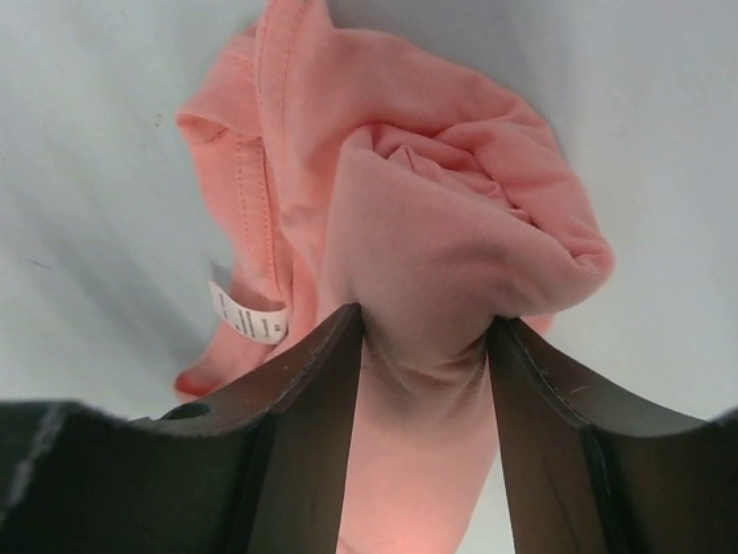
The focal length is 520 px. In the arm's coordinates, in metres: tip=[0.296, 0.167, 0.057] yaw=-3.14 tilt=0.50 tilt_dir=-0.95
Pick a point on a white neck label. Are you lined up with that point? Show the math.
White neck label: at (248, 318)
Going straight down, the gripper lands at: (423, 316)
Offset right in the image ≈ -0.091 m
Offset up in the image ≈ -0.042 m
Image right, in the arm's axes = (cos(yaw), sin(yaw)) = (cos(-3.14), sin(-3.14)) = (-1.000, -0.002)
Image up, in the arm's axes = (-sin(yaw), cos(yaw)) = (0.002, -1.000)
Move = offset right · image right + offset up · image up = -0.091 · (-1.000, -0.002) + (-0.042) · (0.002, -1.000) = (0.091, 0.042) m
New position = tip + move = (0.296, 0.167) + (0.091, 0.042) = (0.387, 0.209) m
Length of the move = √(0.091² + 0.042²) = 0.100 m
Lined up (within 0.02 m)? 0.100 ≥ 0.02, so no
